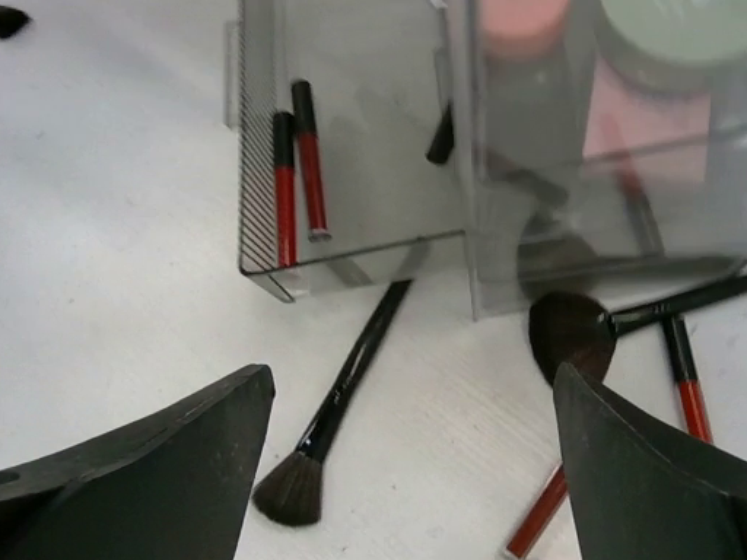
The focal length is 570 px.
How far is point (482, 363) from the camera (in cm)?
34.6
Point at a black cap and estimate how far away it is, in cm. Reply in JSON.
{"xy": [301, 91], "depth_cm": 33.8}
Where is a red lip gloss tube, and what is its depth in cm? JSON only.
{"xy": [308, 142], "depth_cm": 33.2}
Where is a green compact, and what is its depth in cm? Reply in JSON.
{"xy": [680, 21], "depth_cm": 22.2}
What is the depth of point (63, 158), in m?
0.422
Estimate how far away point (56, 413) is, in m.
0.362
